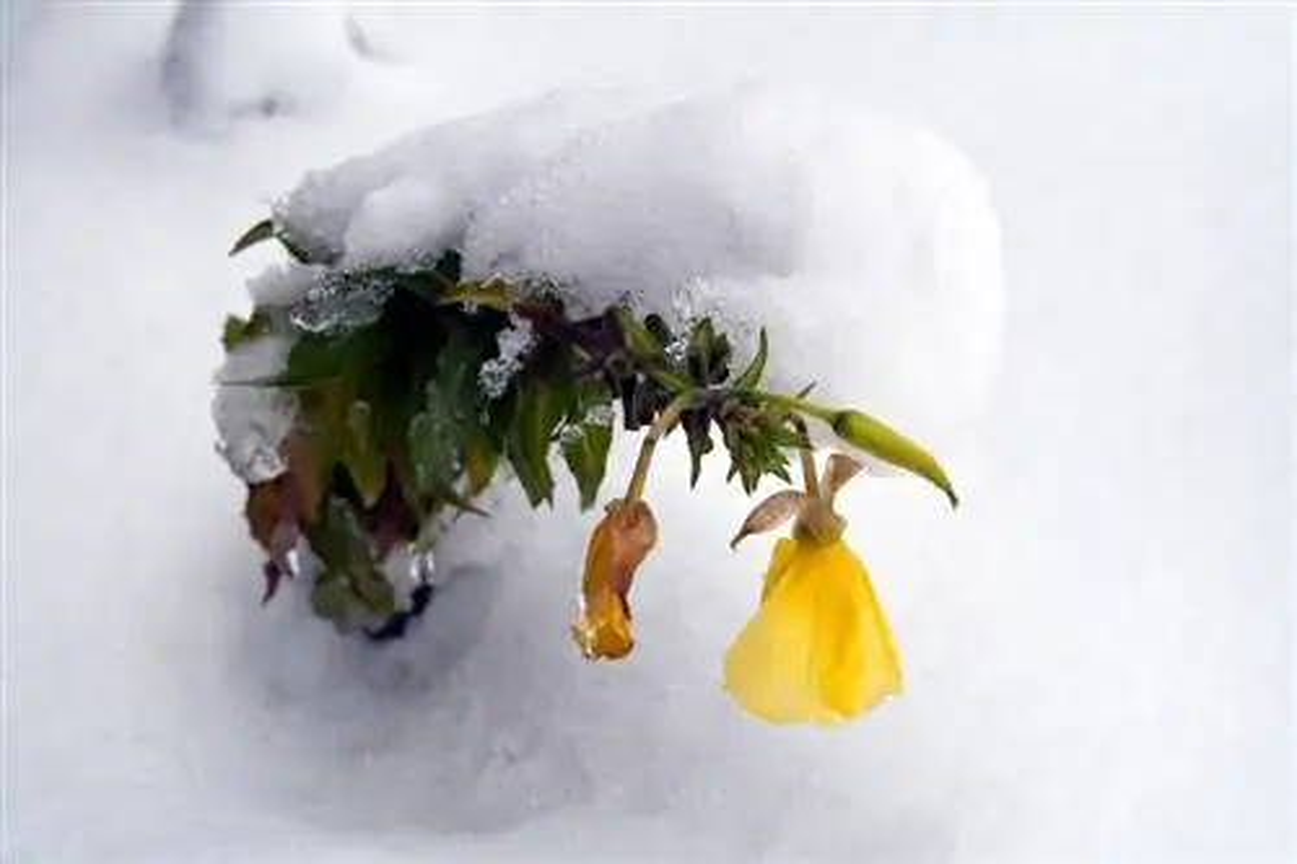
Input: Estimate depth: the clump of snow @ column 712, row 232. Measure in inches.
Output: I'd say 22 inches.
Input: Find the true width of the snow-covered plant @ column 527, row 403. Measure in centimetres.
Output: About 16 centimetres.
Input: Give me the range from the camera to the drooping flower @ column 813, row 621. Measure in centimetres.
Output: Roughly 51 centimetres.
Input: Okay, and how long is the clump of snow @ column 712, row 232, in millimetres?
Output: Somewhere around 146 millimetres.
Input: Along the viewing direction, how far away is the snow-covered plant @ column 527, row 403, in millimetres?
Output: The camera is 570 millimetres from the snow-covered plant @ column 527, row 403.
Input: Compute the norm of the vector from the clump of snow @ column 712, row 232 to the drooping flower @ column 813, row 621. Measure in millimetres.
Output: 94 millimetres
